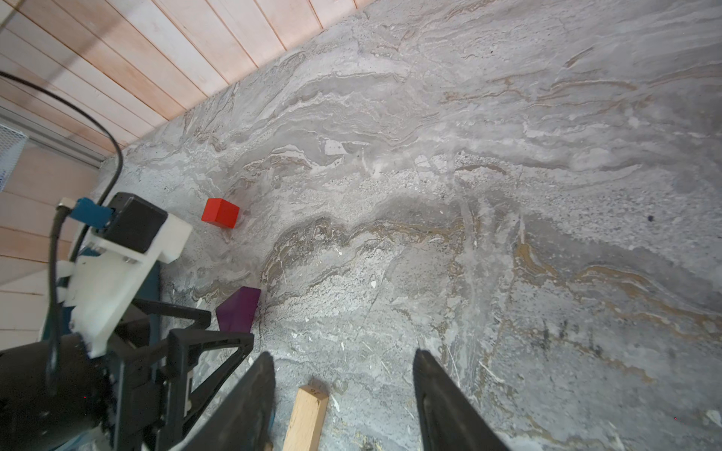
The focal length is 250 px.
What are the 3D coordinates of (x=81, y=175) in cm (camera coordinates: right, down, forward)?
(-68.7, -11.3, 65.4)

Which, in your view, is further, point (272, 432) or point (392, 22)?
point (392, 22)

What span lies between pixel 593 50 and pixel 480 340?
9.63 inches

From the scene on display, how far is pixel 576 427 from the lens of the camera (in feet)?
0.498

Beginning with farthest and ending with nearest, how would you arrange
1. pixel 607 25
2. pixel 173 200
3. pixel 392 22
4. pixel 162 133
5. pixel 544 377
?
1. pixel 162 133
2. pixel 173 200
3. pixel 392 22
4. pixel 607 25
5. pixel 544 377

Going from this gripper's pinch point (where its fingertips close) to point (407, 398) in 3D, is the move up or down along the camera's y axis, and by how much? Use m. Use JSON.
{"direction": "down", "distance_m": 0.076}

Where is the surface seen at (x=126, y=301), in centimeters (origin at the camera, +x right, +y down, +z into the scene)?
(-14.4, 4.9, 16.5)

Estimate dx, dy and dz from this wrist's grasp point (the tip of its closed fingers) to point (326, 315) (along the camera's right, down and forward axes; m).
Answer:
(-0.019, 0.034, 0.150)

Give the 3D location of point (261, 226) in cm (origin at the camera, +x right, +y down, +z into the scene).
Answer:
(-10.9, 0.5, 32.6)

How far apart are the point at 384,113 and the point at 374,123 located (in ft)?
0.050

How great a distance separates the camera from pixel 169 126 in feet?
1.816

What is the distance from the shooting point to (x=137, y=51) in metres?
0.469

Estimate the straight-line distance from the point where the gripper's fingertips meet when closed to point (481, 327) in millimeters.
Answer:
139

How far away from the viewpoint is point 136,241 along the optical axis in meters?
0.172

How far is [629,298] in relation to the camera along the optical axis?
0.159m

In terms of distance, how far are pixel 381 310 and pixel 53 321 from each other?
21.8cm

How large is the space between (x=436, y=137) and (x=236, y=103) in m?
0.368

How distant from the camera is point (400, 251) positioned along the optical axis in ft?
0.766

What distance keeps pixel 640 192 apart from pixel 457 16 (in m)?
0.242

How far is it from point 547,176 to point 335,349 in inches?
8.80

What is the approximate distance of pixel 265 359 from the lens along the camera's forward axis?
0.290 ft

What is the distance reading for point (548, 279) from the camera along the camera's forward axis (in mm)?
179

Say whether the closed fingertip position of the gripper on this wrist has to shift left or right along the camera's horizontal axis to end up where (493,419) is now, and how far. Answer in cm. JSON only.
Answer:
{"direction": "right", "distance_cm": 9.9}

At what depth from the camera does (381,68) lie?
0.316m

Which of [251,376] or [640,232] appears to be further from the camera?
[640,232]

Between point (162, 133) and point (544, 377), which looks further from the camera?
point (162, 133)

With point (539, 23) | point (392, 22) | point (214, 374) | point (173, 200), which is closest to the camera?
point (214, 374)
